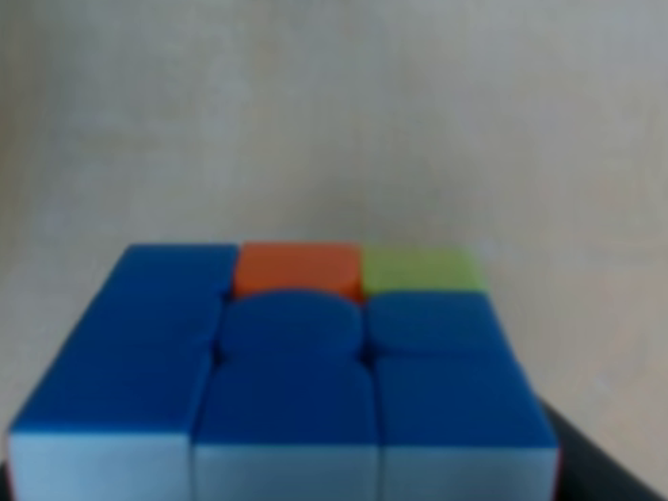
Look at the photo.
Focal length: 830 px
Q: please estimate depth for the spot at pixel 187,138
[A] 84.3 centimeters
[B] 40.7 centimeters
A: [B] 40.7 centimeters
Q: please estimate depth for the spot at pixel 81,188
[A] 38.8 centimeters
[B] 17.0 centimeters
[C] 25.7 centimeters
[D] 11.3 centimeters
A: [A] 38.8 centimeters
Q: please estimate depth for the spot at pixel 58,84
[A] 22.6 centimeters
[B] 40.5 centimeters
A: [B] 40.5 centimeters
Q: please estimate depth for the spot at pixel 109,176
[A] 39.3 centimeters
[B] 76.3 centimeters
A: [A] 39.3 centimeters
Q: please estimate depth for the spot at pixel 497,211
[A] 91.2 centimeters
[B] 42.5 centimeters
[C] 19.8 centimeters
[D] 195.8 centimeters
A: [B] 42.5 centimeters
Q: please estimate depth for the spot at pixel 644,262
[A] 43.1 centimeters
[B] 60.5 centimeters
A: [A] 43.1 centimeters
